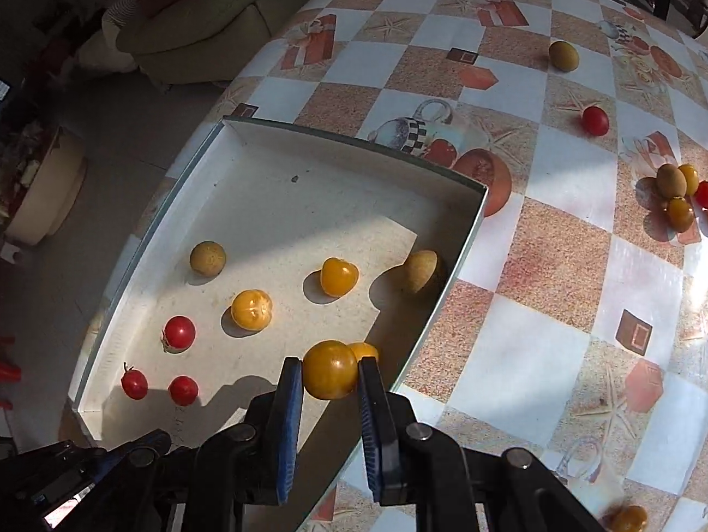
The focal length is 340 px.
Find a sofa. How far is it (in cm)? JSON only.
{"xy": [222, 15], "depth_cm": 70.3}
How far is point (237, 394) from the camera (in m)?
0.202
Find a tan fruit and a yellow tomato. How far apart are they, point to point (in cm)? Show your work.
Tan fruit: at (564, 56), depth ≈ 16.9 cm
Yellow tomato: at (329, 368), depth ≈ 11.0 cm
Difference across the image ≈ 27.9 cm
Depth difference = 16.9 - 11.0 = 5.9 cm
Distance = sqrt(difference across the image^2 + depth difference^2) = sqrt(27.9^2 + 5.9^2) = 28.5 cm
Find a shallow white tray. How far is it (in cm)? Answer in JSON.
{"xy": [358, 152], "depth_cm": 19.6}
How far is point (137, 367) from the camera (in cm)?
24.2
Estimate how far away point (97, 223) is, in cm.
135.3
